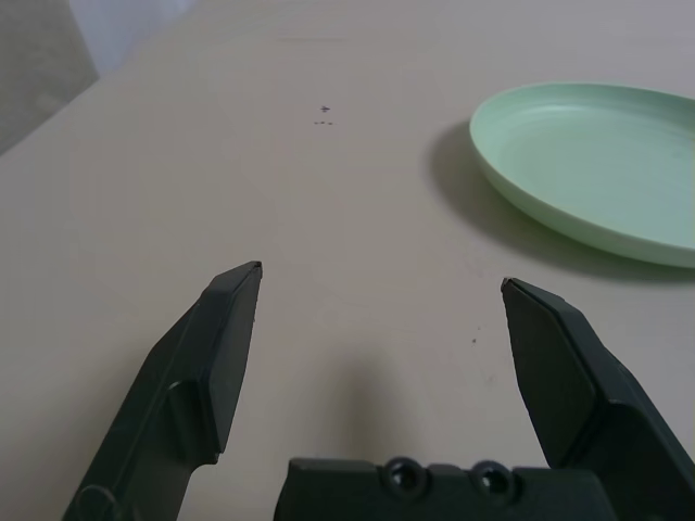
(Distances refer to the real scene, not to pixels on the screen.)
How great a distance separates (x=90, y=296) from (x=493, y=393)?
0.179 m

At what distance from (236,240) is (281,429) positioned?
107 millimetres

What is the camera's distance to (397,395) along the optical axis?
15.1 cm

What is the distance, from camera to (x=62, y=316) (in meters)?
0.189

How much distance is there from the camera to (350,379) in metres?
0.157

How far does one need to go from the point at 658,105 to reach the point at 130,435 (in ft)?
1.113

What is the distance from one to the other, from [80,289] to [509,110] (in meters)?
0.266

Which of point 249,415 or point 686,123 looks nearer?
point 249,415

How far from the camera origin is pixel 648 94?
0.277 meters

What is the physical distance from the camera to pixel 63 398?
0.519 feet

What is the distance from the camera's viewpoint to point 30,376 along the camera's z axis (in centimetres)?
16.7

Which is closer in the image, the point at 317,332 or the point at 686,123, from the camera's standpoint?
the point at 317,332

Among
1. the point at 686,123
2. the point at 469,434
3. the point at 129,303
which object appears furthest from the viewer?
the point at 686,123

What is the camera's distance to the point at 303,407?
0.492ft

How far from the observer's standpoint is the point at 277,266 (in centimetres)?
20.3

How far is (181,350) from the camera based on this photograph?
8.4 cm

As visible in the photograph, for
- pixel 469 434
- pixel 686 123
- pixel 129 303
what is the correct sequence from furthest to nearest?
pixel 686 123, pixel 129 303, pixel 469 434

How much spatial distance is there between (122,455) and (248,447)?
0.083 metres

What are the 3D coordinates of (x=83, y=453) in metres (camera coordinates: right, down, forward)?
(-0.087, 0.063, 0.140)

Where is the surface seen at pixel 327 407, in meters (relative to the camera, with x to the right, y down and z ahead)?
(-0.007, 0.051, 0.149)

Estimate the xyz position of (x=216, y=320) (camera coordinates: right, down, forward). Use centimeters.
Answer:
(-2.8, 1.3, 9.2)

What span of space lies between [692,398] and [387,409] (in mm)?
103
